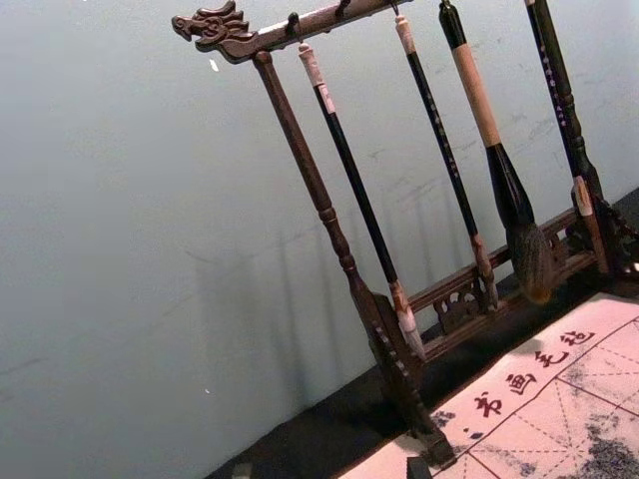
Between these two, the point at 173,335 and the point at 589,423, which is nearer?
the point at 589,423

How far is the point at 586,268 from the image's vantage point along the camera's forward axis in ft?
0.983

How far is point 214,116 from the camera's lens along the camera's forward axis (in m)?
0.319

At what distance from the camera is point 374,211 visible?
0.376m

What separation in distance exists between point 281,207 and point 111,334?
168 mm

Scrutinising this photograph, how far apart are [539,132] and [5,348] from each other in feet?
1.786

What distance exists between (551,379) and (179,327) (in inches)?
10.56

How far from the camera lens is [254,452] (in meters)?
0.302

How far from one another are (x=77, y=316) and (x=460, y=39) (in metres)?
0.335

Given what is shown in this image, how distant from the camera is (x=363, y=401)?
0.961 feet

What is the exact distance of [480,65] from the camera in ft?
1.348

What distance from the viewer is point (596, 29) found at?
0.472m

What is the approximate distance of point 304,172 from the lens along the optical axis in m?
0.236

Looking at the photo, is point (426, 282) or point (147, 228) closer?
point (147, 228)

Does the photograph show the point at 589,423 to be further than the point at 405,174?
No

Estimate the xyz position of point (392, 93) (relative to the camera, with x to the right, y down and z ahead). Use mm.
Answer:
(69, -134, 375)

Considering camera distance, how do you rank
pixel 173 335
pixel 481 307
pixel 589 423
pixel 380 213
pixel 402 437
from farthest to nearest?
pixel 380 213, pixel 173 335, pixel 481 307, pixel 402 437, pixel 589 423

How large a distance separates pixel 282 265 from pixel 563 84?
25.8 centimetres

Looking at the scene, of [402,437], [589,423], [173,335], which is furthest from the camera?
[173,335]

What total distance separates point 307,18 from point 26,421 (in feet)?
1.141

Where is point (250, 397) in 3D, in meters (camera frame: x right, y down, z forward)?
(-0.062, 0.144, 0.344)

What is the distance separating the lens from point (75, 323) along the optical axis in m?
0.296

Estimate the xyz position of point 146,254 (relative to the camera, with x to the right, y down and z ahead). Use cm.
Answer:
(-13.8, 1.7, 30.8)
